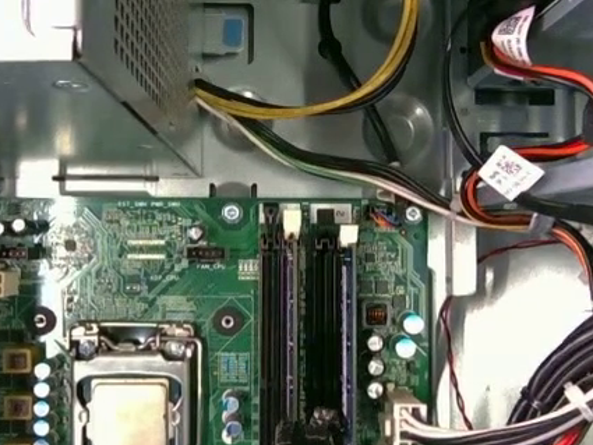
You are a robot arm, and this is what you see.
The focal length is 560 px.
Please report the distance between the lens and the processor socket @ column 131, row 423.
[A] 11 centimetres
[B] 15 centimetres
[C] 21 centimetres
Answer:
C
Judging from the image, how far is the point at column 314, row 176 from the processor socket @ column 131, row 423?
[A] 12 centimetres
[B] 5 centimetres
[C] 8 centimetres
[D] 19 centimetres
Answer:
A
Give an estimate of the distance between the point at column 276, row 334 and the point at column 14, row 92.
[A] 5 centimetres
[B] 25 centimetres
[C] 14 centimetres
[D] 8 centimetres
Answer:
C
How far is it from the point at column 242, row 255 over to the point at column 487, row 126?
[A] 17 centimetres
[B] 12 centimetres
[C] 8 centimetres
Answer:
B
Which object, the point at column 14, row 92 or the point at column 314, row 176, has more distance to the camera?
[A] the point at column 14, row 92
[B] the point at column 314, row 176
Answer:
B
